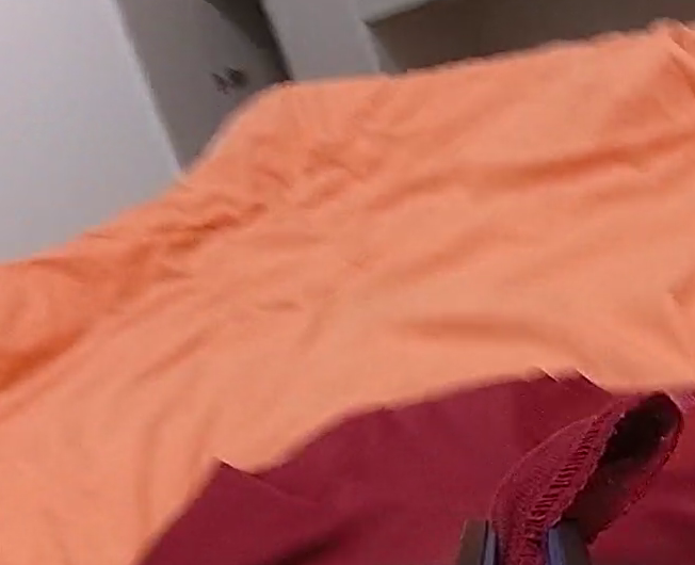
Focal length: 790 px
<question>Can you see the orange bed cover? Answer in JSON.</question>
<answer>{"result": true}</answer>
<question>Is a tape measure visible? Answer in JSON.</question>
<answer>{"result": false}</answer>
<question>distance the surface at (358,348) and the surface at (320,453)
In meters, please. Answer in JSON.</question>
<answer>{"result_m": 0.151}</answer>
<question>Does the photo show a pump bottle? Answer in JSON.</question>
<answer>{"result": false}</answer>
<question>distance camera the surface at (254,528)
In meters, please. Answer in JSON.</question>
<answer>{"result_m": 0.397}</answer>
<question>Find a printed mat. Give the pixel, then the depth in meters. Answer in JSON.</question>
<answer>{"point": null, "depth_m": null}</answer>
